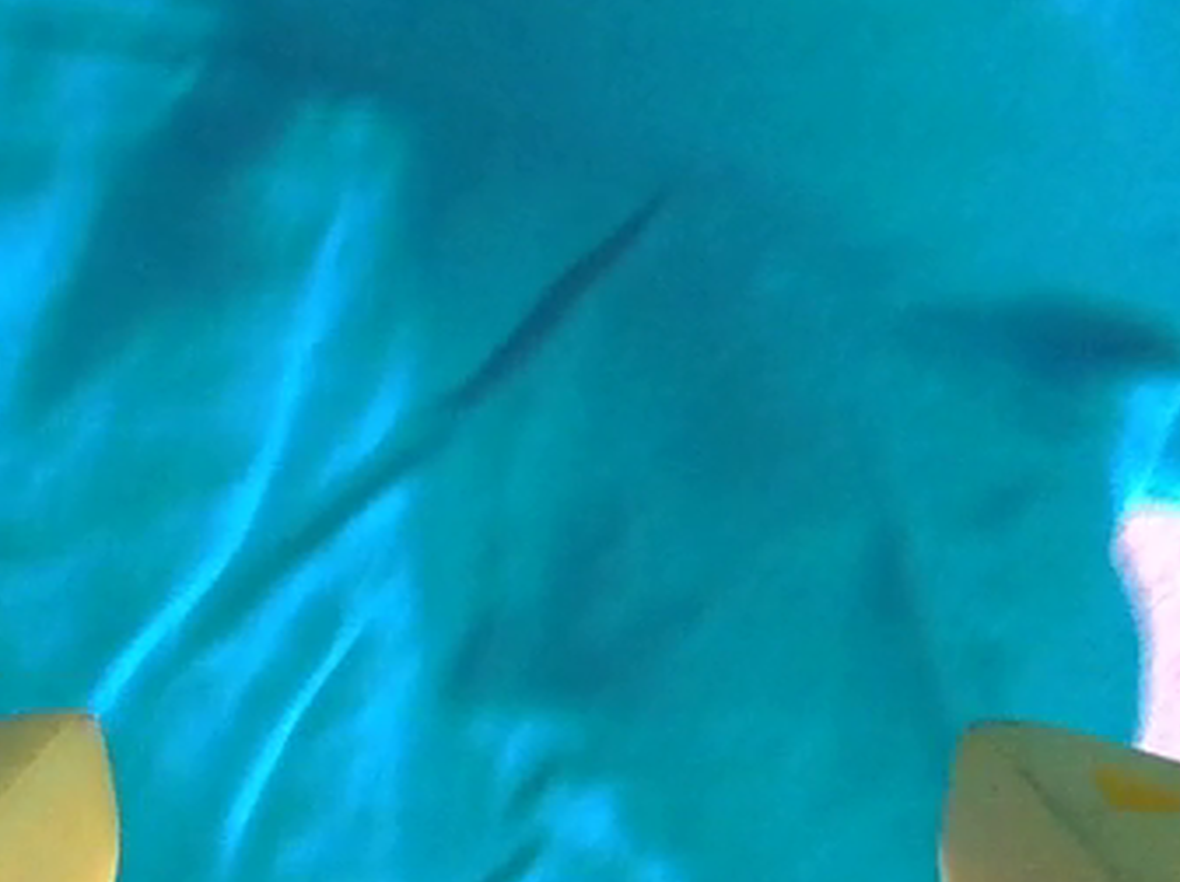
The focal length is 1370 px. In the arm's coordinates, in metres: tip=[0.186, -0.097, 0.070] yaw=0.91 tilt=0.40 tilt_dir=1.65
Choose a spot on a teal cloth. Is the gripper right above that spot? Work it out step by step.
Teal cloth: pixel (481, 103)
Spot straight below the gripper: (372, 498)
Error right in the image ≈ 0.012 m
Error up in the image ≈ 0.042 m
Image right, in the arm's axes = (cos(yaw), sin(yaw)) = (cos(0.91), sin(0.91)) = (0.614, 0.790)
Image up, in the arm's axes = (-sin(yaw), cos(yaw)) = (-0.790, 0.614)
Move = error right · image right + error up · image up = 0.012 · (0.614, 0.790) + 0.042 · (-0.790, 0.614) = (-0.026, 0.035) m
Target = tip + move = (0.186, -0.097) + (-0.026, 0.035) = (0.160, -0.062) m
Length of the move = √((-0.026)² + 0.035²) = 0.044 m
Lined up (within 0.02 m)? 0.044 ≥ 0.02, so no
